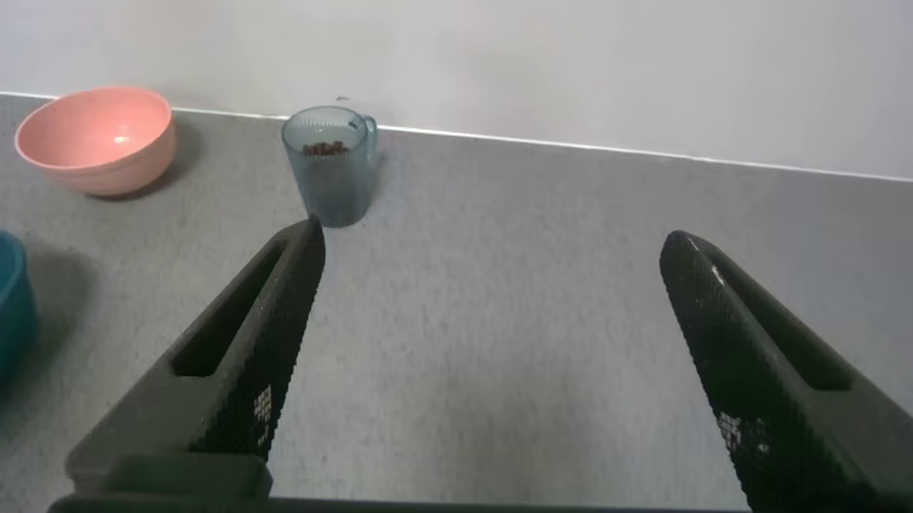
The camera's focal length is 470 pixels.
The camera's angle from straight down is 39 degrees.
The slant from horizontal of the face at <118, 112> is 58 degrees.
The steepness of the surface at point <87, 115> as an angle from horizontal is 59 degrees.
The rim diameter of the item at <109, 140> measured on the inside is 14 cm.
